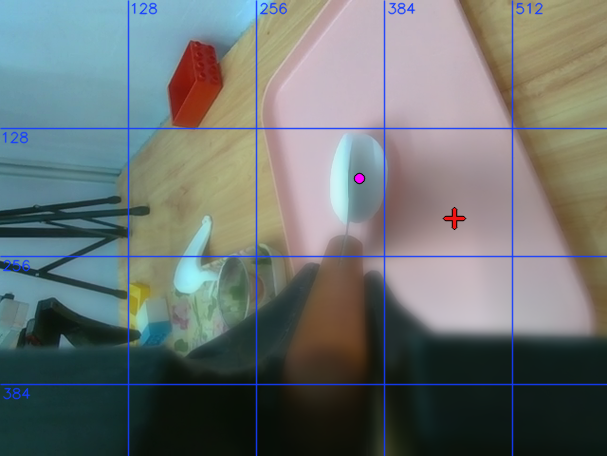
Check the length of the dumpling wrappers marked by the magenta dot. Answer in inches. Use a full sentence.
The object referred to as the dumpling wrappers marked by the magenta dot is roughly 2.3 inches long.
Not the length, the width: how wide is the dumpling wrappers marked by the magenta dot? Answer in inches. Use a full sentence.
The dumpling wrappers marked by the magenta dot is roughly 1.5 inches across.
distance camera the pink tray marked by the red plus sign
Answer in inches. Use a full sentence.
The camera is separated from the pink tray marked by the red plus sign by 9.7 inches.
